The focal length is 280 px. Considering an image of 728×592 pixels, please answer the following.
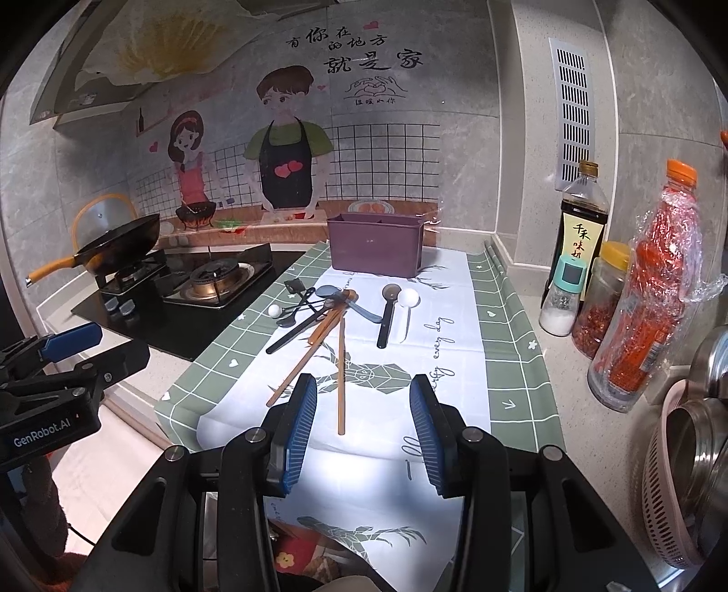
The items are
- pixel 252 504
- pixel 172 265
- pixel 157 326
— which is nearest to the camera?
pixel 252 504

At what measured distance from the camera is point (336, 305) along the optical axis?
44.6 cm

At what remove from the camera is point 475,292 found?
47.9 centimetres

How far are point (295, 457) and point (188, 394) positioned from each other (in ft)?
0.964

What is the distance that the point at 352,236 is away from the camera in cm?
52.8

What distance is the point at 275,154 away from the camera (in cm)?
64.5

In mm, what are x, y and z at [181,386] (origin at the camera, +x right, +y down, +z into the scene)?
(-235, 100, 298)

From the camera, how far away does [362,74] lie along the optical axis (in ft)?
1.588

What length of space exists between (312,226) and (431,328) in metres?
0.471

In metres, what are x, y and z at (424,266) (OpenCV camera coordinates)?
(0.131, -0.091, 0.579)

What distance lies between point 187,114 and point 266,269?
2.136ft

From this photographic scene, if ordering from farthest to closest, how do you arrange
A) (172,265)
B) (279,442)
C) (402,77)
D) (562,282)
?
(172,265) → (402,77) → (562,282) → (279,442)

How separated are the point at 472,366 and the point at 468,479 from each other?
11.07 inches

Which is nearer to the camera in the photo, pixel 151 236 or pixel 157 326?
pixel 157 326

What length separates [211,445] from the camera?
0.235m

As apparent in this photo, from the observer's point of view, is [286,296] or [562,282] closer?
[562,282]

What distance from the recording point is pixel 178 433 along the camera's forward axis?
256 mm

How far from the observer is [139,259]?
0.639 meters

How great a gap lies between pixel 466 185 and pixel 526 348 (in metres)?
0.424

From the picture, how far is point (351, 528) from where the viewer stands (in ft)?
0.774

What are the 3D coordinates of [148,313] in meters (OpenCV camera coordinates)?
(-0.450, 0.009, 0.463)

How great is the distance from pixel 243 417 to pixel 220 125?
80.4cm

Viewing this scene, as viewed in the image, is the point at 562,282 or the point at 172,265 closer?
the point at 562,282
